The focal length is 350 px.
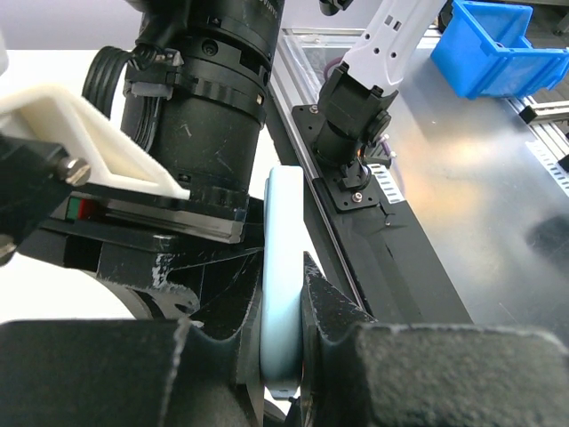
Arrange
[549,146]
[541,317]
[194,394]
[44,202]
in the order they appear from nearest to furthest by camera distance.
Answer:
1. [194,394]
2. [44,202]
3. [541,317]
4. [549,146]

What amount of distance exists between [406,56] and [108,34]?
464 mm

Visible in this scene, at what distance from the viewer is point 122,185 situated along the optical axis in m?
0.094

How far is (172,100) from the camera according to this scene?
130mm

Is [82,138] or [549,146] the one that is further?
[549,146]

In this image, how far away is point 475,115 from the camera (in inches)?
26.88

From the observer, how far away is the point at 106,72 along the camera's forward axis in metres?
0.114

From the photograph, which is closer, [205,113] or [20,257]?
[205,113]

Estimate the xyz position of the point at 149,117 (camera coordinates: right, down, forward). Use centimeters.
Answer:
(-5.1, -3.8, 13.0)

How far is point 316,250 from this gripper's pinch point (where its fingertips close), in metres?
0.303

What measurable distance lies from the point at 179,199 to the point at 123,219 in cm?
2.1

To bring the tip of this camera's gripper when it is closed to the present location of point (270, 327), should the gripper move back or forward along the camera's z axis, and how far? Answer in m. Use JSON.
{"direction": "back", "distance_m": 0.050}

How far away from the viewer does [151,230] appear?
109 mm

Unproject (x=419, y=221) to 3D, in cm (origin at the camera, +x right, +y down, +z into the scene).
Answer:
(19.4, 0.4, 50.9)

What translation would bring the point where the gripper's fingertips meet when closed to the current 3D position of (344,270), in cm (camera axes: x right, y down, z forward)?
(7.5, 4.9, 29.6)

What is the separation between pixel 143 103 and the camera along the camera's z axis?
0.131 m

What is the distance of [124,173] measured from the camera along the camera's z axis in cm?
9.3

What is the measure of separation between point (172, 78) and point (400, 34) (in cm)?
31.4

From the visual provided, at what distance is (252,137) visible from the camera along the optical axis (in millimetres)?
148

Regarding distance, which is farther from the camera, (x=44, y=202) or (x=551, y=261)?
(x=551, y=261)

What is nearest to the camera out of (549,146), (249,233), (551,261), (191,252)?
(191,252)

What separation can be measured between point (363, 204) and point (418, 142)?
0.195 m

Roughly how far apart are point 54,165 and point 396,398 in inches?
2.80

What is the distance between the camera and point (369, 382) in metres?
0.033

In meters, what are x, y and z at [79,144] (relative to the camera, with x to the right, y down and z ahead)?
(-0.045, -0.016, 0.076)

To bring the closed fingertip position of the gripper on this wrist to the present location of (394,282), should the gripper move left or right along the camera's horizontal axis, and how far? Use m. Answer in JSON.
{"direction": "right", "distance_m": 0.139}
